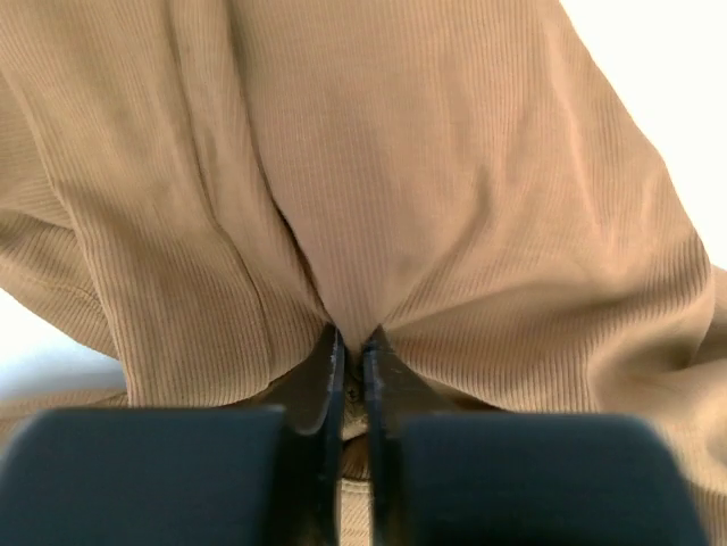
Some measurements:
**Point to the ribbed fabric. If it isn't there, say "NOT_FOUND".**
[351, 341]

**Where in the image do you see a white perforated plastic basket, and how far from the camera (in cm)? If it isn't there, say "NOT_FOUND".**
NOT_FOUND

